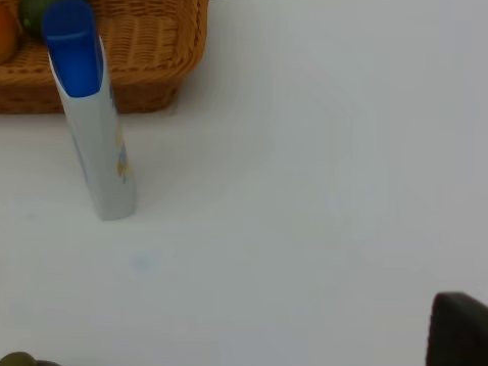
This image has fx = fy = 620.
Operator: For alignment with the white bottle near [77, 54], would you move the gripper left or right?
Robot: left
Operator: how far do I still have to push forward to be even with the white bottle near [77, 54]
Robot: 25.8 centimetres
